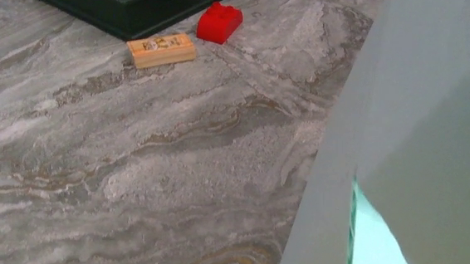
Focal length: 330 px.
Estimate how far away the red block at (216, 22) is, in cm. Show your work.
Physical span ≈ 3.6 cm
Edge pixels: (205, 12), (231, 34)
Span in the image = √((231 - 205)² + (34 - 12)²) = 34 px
Depth = focal length × physical span / span in the image = 330 × 3.6 / 34 = 34.9 cm
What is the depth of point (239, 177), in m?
0.245
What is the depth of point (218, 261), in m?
0.202
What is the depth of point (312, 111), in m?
0.303
